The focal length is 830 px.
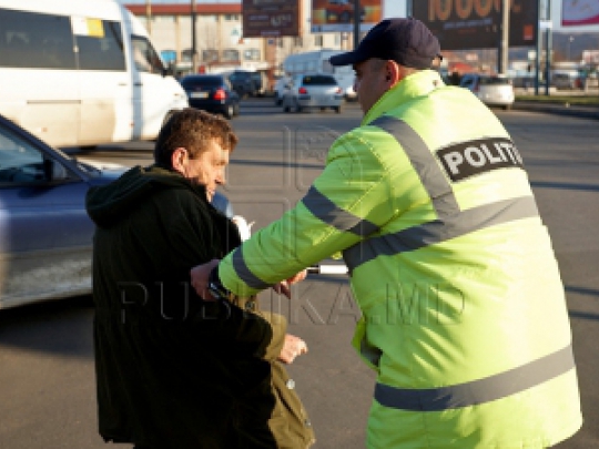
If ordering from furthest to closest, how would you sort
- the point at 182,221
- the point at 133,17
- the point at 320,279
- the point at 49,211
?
the point at 133,17, the point at 320,279, the point at 49,211, the point at 182,221

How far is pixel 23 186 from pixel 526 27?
4994cm

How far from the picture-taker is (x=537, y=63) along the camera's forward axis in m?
46.3

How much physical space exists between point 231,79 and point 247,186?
42200 mm

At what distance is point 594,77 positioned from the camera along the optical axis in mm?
66048

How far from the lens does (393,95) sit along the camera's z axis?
7.30 ft

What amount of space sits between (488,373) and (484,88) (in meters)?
33.1

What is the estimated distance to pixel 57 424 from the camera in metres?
4.33

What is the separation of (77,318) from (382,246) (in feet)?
14.7

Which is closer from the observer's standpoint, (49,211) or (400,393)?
(400,393)

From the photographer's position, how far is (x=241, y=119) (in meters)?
28.9

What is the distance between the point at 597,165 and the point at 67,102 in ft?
31.9

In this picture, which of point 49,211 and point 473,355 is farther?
point 49,211

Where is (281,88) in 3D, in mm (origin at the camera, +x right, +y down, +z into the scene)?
(-891, -6624, 40209)

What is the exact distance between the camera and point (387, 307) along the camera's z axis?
212 cm

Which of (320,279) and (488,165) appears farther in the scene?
(320,279)

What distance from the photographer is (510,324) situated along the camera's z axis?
6.76ft

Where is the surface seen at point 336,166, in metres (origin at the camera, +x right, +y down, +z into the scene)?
(0.09, -0.15, 2.09)

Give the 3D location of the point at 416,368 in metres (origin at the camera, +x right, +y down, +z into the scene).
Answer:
(0.29, 0.36, 2.07)

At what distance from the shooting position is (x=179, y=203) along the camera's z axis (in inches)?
101

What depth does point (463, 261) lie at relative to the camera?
2.03 metres

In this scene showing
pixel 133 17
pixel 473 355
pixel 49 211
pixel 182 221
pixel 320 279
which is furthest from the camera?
pixel 133 17

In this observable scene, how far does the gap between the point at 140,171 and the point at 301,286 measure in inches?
175
